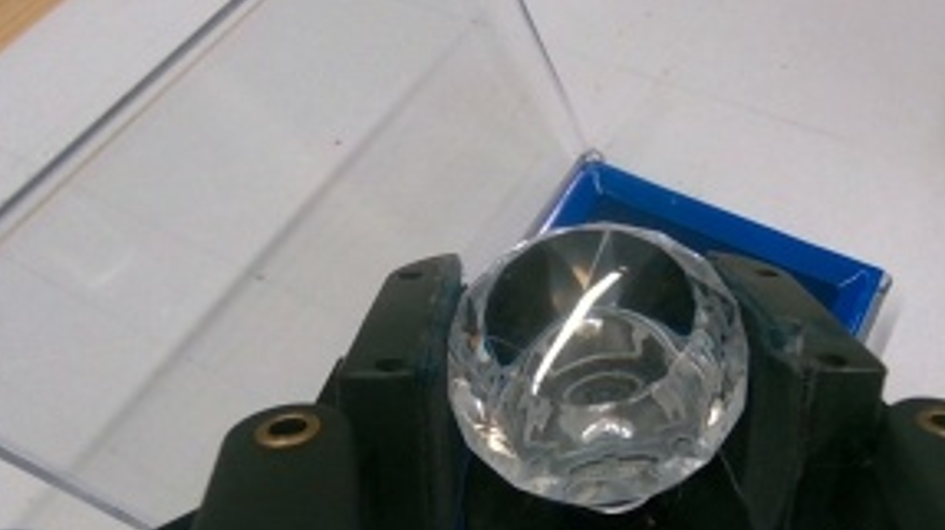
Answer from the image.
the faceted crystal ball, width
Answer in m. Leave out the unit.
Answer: 0.040
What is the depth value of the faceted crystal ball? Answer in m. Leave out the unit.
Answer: 0.101
